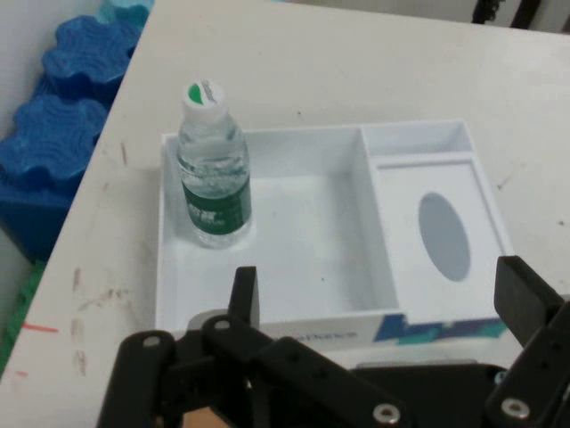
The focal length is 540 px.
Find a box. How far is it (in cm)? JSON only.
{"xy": [375, 242], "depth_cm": 49.4}
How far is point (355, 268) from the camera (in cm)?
52.7
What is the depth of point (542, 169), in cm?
60.7
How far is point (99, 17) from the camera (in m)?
0.82
